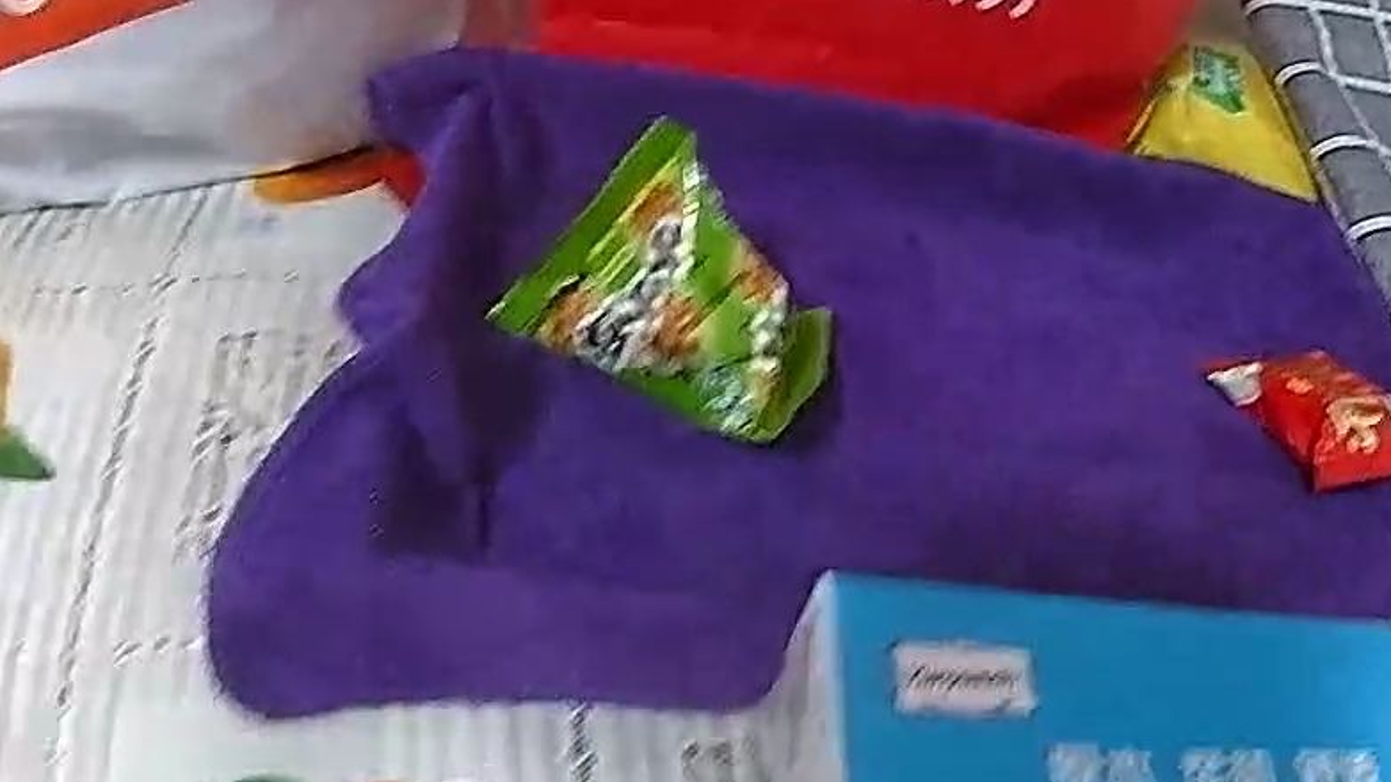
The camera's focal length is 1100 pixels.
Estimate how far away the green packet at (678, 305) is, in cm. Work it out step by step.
Real size ≈ 7.9 cm
Opposite edges: (576, 216), (803, 413)
Size in pixels = √((803 - 576)² + (413 - 216)²) = 301 px
Depth = focal length · real size / size in pixels = 1100 · 7.9 / 301 = 28.9 cm
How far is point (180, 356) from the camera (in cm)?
26.3
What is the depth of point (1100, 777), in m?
0.191
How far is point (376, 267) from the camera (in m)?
0.258
